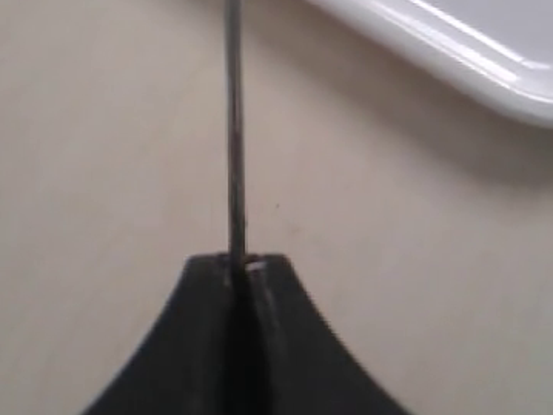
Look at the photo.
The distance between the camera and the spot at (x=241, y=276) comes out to 10.8 cm.
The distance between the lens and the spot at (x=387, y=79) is 19.2 cm.
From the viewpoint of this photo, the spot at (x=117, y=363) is 18.0 cm away.
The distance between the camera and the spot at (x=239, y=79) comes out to 19.3 cm.
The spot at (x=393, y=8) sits 19.0 cm from the camera.
